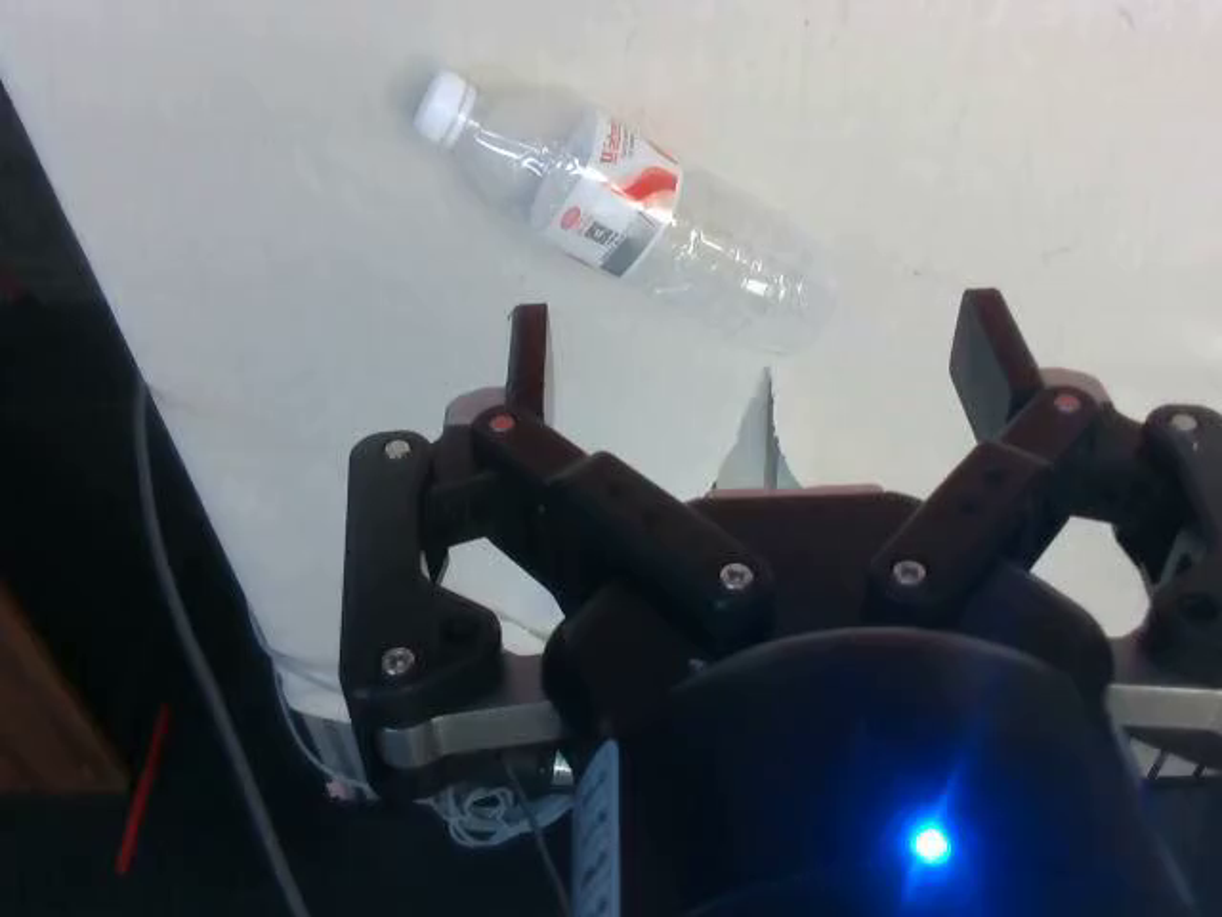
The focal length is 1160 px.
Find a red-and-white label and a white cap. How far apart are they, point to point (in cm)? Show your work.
Red-and-white label: pixel (617, 211), depth ~ 54.6 cm
White cap: pixel (443, 113), depth ~ 57.6 cm
Difference across the image ~ 10.2 cm
Depth difference = 57.6 - 54.6 = 3.0 cm
Total distance = sqrt(difference across the image**2 + depth difference**2) = sqrt(10.2**2 + 3.0**2) = 10.6 cm
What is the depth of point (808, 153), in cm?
59.2
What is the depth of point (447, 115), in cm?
57.7
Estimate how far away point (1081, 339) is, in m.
0.681
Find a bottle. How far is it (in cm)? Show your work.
Location: (558, 163)
Opposite edges: (428, 87), (819, 322)
Span in the image = sqrt((819 - 428)**2 + (322 - 87)**2) = 456 px
True span ~ 22.6 cm
Distance from the camera = focal length * true span / span in the image = 1160 * 22.6 / 456 = 57.5 cm
